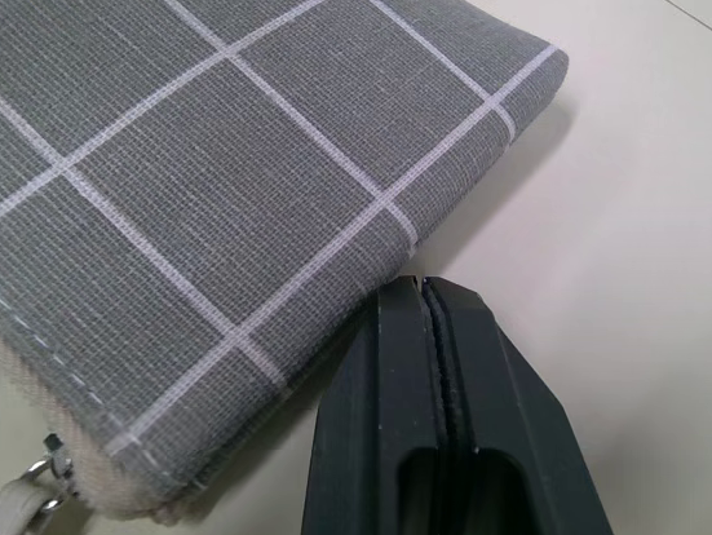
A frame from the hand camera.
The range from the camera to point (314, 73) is 9.6 cm.
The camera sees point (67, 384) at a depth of 7.0 cm.
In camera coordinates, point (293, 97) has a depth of 9.3 cm.
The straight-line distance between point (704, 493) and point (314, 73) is 10.7 cm.
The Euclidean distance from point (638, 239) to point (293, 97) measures 8.5 cm.
